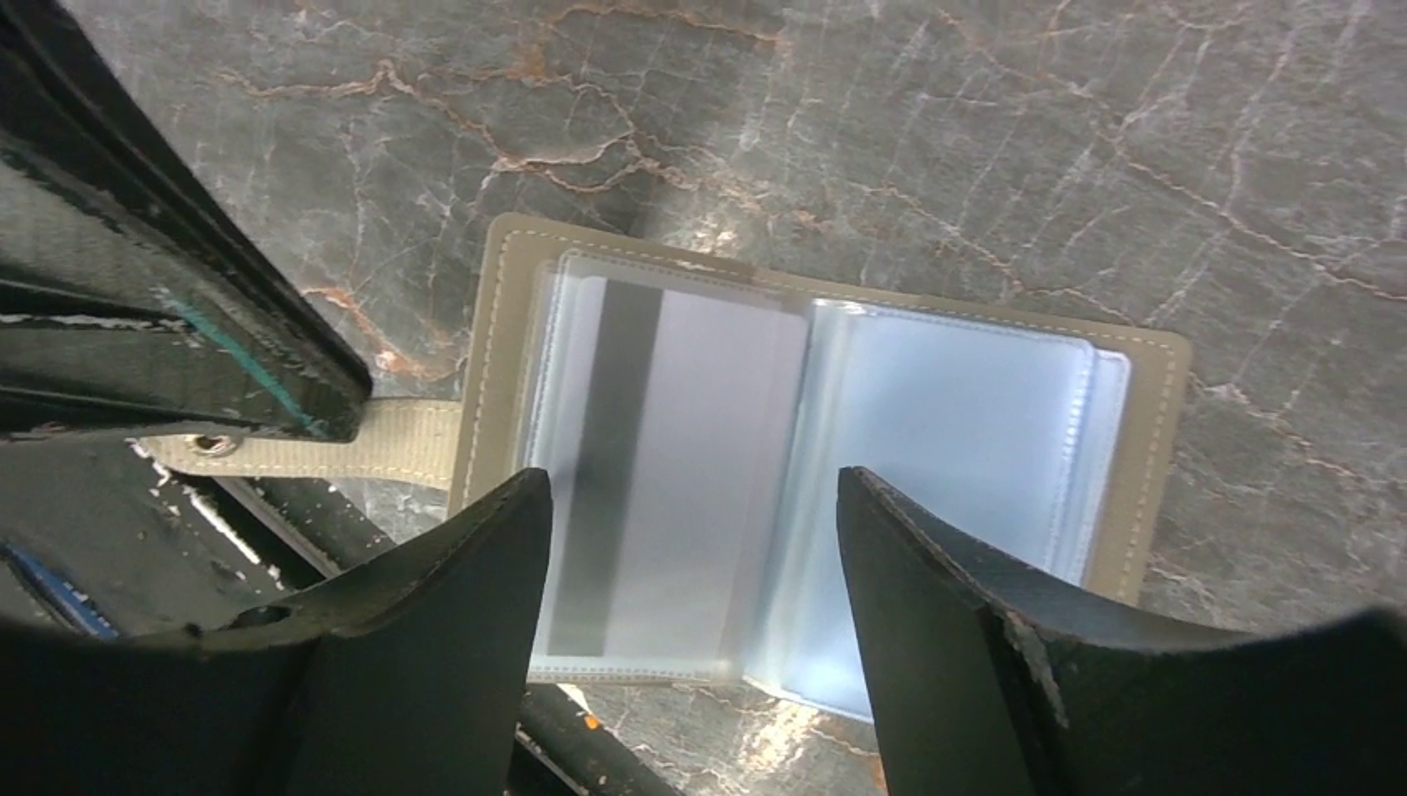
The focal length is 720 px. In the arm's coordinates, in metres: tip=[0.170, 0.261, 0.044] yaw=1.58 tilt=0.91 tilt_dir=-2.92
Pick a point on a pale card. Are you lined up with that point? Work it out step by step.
Pale card: pixel (681, 448)
Spot straight below the gripper: (714, 474)
Gap right in the image ≈ -0.006 m
Gap up in the image ≈ 0.006 m
Image right, in the arm's axes = (cos(yaw), sin(yaw)) = (cos(1.58), sin(1.58)) = (-0.009, 1.000)
Image up, in the arm's axes = (-sin(yaw), cos(yaw)) = (-1.000, -0.009)
Move = gap right × image right + gap up × image up = -0.006 × (-0.009, 1.000) + 0.006 × (-1.000, -0.009) = (-0.006, -0.006) m
Target = tip + move = (0.170, 0.261) + (-0.006, -0.006) = (0.164, 0.255) m
Length of the move = √((-0.006)² + (-0.006)²) = 0.008 m
Lined up (within 0.02 m)? 0.008 < 0.02, so yes
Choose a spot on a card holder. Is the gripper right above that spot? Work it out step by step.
Card holder: pixel (971, 448)
Spot straight below the gripper: (714, 474)
Gap right in the image ≈ 0.057 m
Gap up in the image ≈ 0.006 m
Image right, in the arm's axes = (cos(yaw), sin(yaw)) = (cos(1.58), sin(1.58)) = (-0.009, 1.000)
Image up, in the arm's axes = (-sin(yaw), cos(yaw)) = (-1.000, -0.009)
Move = gap right × image right + gap up × image up = 0.057 × (-0.009, 1.000) + 0.006 × (-1.000, -0.009) = (-0.007, 0.057) m
Target = tip + move = (0.170, 0.261) + (-0.007, 0.057) = (0.163, 0.318) m
Length of the move = √((-0.007)² + 0.057²) = 0.057 m
Lined up (within 0.02 m)? 0.057 ≥ 0.02, so no
